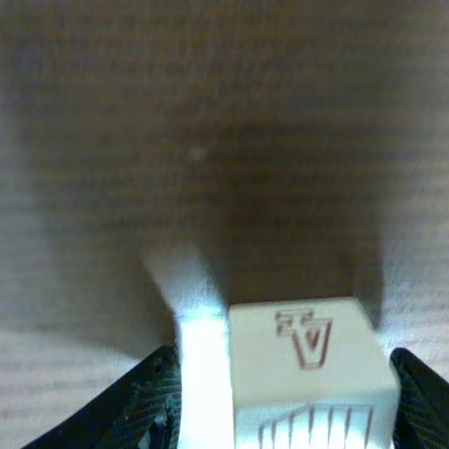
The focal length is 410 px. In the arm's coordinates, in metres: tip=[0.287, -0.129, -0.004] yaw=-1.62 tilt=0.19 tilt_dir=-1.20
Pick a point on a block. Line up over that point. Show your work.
Block: pixel (314, 384)
Spot straight below the gripper: (275, 350)
Gap right in the picture ≈ 0.003 m
Gap up in the picture ≈ 0.015 m (as if seen from straight overhead; perspective puts the point's pixel below the landing spot)
Picture right, in the arm's axes = (cos(yaw), sin(yaw)) = (cos(-1.62), sin(-1.62)) = (-0.049, -0.999)
Picture up, in the arm's axes = (-sin(yaw), cos(yaw)) = (0.999, -0.049)
Move = gap right * picture right + gap up * picture up = 0.003 * (-0.049, -0.999) + 0.015 * (0.999, -0.049) = (0.015, -0.004) m
New position = tip + move = (0.287, -0.129) + (0.015, -0.004) = (0.302, -0.133) m
Length of the move = sqrt(0.015^2 + (-0.004)^2) = 0.016 m
Lined up already (within 0.02 m)? 0.016 < 0.02, so yes
